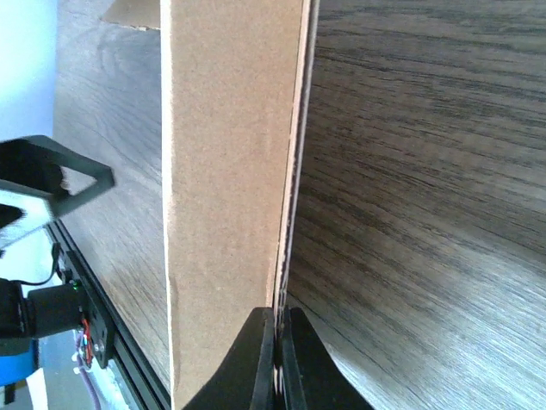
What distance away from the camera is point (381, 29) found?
14.5 cm

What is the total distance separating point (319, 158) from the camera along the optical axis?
17.3cm

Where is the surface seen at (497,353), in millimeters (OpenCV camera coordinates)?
(81, 53, 120)

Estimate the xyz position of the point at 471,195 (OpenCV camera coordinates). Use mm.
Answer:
(73, -3, 124)

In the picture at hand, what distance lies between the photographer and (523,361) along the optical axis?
0.376ft

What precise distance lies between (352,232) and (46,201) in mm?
169

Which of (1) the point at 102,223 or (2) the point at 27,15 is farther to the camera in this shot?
(2) the point at 27,15

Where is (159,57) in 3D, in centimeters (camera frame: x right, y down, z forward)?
(-9.9, -12.9, 29.0)

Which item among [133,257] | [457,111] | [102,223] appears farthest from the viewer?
[102,223]

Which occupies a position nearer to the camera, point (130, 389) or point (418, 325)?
point (418, 325)

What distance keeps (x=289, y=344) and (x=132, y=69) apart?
341 millimetres

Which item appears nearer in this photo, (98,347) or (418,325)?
(418,325)

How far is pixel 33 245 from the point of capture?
27.35 inches

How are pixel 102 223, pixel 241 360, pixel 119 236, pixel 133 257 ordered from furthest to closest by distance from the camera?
pixel 102 223, pixel 119 236, pixel 133 257, pixel 241 360

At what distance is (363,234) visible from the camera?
15.6 centimetres

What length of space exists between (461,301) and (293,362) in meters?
0.093

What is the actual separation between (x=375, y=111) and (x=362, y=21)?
0.042 m

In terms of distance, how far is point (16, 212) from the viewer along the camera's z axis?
0.193 m

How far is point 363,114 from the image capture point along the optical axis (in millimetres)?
153

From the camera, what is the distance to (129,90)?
338mm

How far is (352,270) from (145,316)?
10.12 inches

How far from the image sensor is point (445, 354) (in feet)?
0.435

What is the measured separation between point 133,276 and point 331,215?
0.268m
